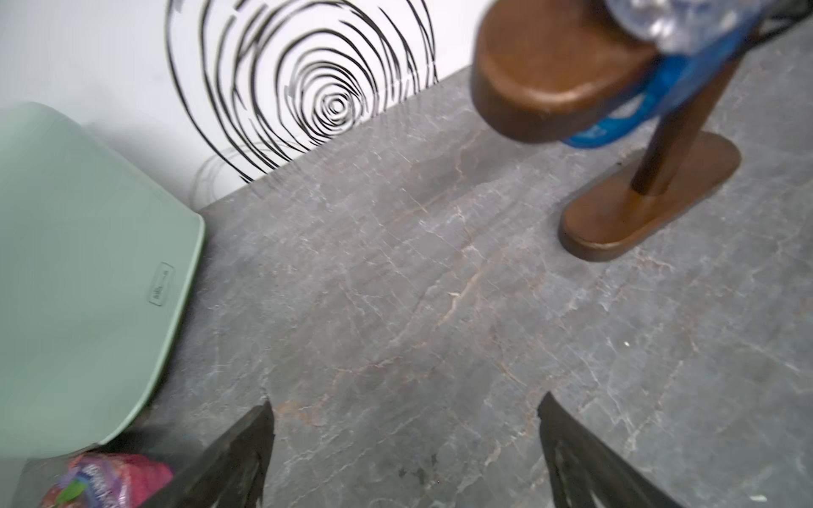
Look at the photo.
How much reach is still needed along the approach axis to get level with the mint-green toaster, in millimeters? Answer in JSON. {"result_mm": 121}
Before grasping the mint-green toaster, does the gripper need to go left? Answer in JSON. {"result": true}
